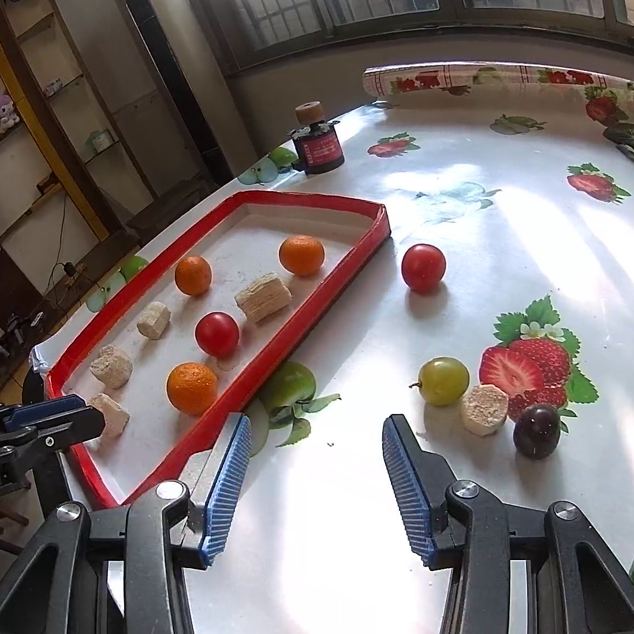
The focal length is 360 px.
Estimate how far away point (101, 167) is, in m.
1.599
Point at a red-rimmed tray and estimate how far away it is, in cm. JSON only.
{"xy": [323, 291], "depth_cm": 23.7}
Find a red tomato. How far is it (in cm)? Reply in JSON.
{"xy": [217, 333], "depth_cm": 24.3}
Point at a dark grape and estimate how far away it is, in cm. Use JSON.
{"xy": [536, 431], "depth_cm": 13.7}
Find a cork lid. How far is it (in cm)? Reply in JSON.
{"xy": [310, 112], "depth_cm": 37.7}
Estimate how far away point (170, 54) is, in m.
1.307
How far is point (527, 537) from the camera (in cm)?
6.2
